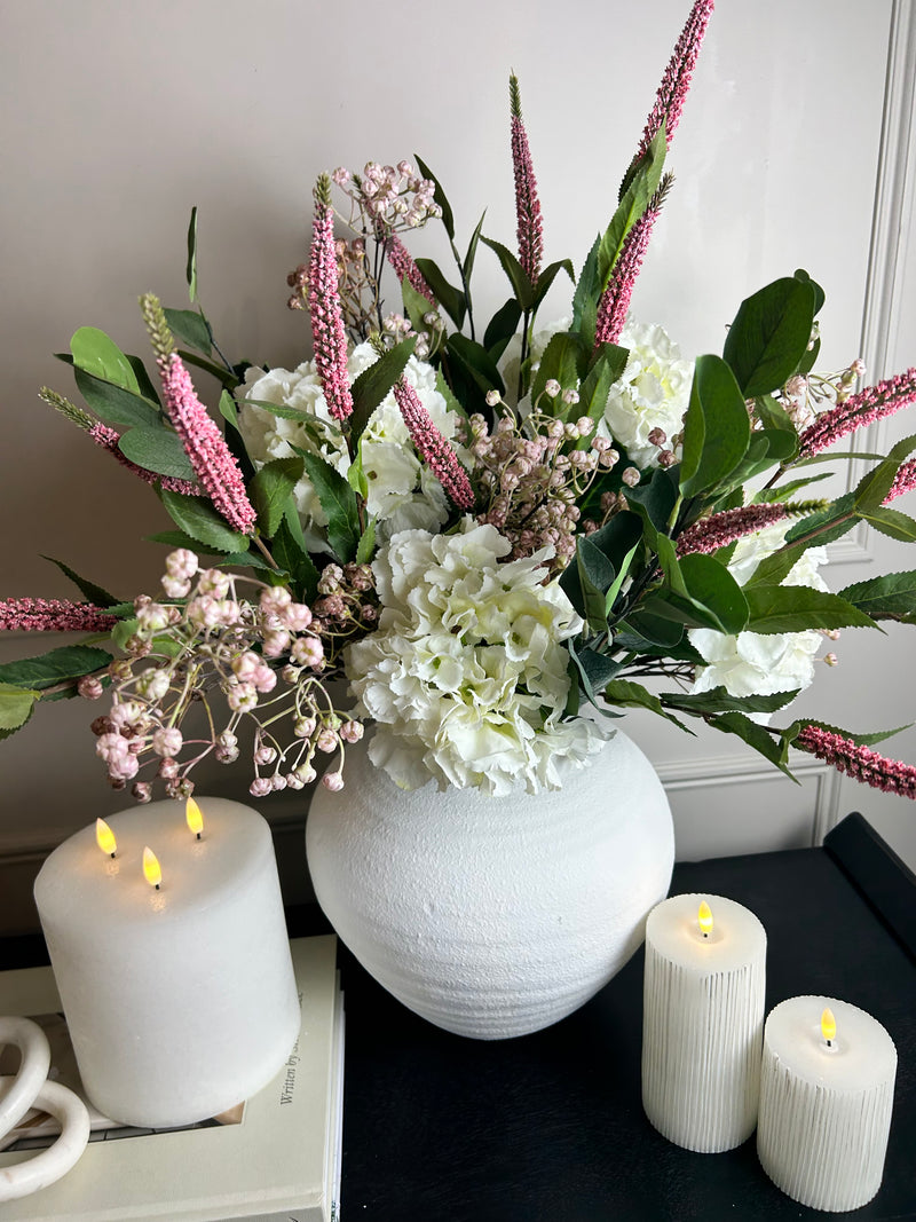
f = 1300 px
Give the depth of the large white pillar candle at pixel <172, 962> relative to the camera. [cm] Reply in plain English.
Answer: The range from the camera to the large white pillar candle at pixel <172, 962> is 80.2 centimeters.
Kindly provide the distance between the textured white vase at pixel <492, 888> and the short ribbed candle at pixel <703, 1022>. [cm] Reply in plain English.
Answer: The vector from the textured white vase at pixel <492, 888> to the short ribbed candle at pixel <703, 1022> has a length of 16.3 centimeters.
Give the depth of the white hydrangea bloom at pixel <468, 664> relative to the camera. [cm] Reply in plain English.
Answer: The white hydrangea bloom at pixel <468, 664> sits 75.2 centimeters from the camera.
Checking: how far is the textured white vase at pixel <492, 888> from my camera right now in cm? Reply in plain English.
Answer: The textured white vase at pixel <492, 888> is at a depth of 82.1 centimeters.
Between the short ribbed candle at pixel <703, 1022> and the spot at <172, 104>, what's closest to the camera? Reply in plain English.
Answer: The short ribbed candle at pixel <703, 1022> and the spot at <172, 104> differ in depth, and the closer of them is the short ribbed candle at pixel <703, 1022>.
